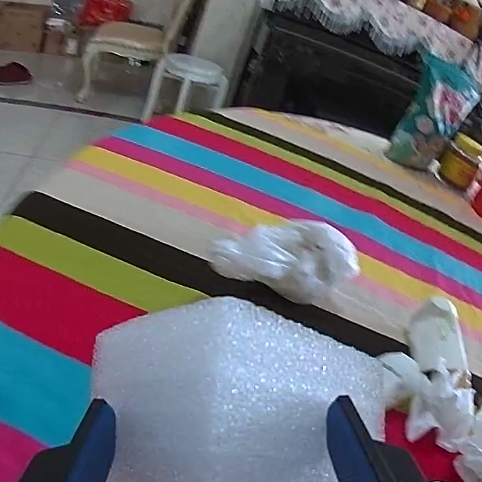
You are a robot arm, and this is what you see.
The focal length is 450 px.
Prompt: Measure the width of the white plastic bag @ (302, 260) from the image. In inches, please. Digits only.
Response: 2.5

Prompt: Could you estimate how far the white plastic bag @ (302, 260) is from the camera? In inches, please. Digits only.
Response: 14.4

